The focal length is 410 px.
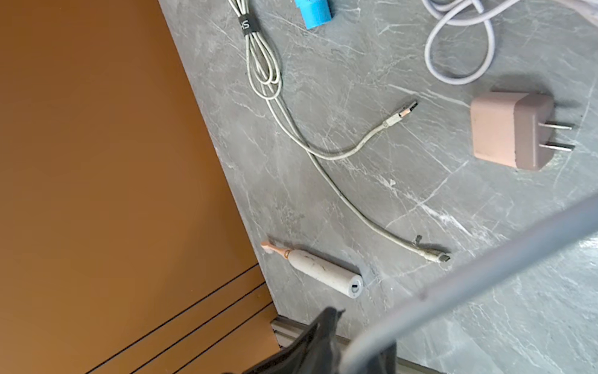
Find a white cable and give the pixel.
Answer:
[597, 202]

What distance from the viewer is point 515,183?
0.915 ft

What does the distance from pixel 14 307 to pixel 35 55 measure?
335mm

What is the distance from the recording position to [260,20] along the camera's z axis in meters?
0.46

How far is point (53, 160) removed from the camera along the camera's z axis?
25.69 inches

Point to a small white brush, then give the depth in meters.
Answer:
[322, 272], 0.519 meters

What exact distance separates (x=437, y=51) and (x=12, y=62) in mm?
627

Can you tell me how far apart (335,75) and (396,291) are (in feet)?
0.74

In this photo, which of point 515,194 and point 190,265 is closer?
point 515,194

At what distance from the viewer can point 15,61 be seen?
2.077ft

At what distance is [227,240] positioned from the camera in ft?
2.53

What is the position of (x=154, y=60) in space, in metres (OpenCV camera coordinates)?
(-0.247, -0.210, 0.722)

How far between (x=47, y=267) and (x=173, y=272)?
17.3 cm

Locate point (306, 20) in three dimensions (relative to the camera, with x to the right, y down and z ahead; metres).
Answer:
(0.007, -0.142, 0.355)

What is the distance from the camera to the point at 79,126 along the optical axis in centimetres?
66.8

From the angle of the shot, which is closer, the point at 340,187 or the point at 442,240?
the point at 442,240

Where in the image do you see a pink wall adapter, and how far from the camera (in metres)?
(512, 130), 0.236 metres

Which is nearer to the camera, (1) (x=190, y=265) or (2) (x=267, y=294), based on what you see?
(1) (x=190, y=265)

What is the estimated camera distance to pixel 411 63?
311mm

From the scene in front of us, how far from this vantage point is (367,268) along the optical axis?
0.47 metres
